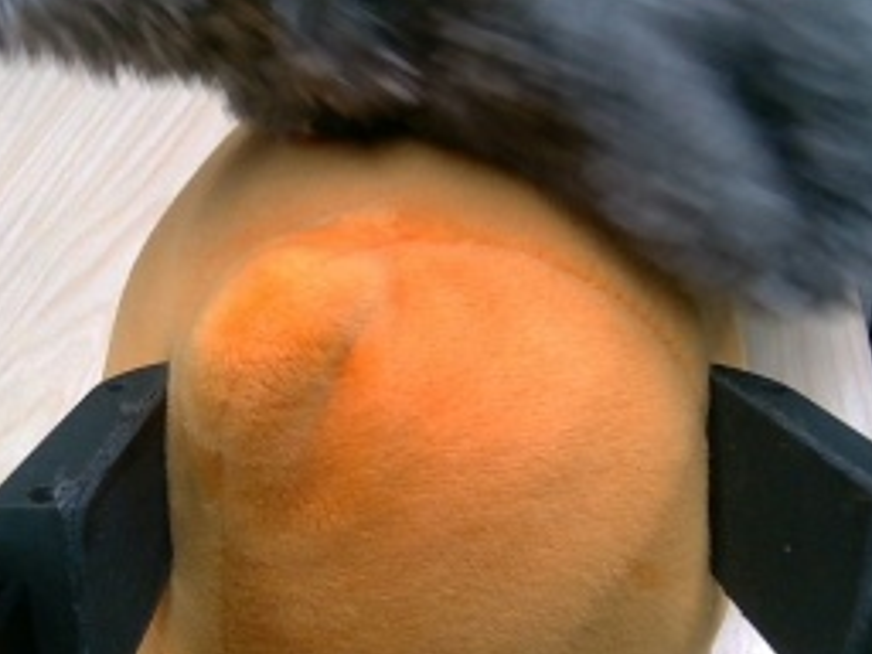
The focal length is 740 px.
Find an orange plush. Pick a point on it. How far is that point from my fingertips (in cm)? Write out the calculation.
Where the fingertips would meet: pixel (430, 410), depth ≈ 11.4 cm
Orange plush: pixel (441, 608), depth ≈ 7.2 cm
Forward = object depth - fingertip depth = 7.2 - 11.4 = -4.2 cm
Right of the fingertips ≈ -0.2 cm
Down from the fingertips ≈ 1.7 cm
Straight-line distance = √(forward² + right² + down²) = √((-4.2)² + (-0.2)² + 1.7²) = 4.5 cm
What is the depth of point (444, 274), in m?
0.073
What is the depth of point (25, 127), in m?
0.345
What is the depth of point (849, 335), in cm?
20.2
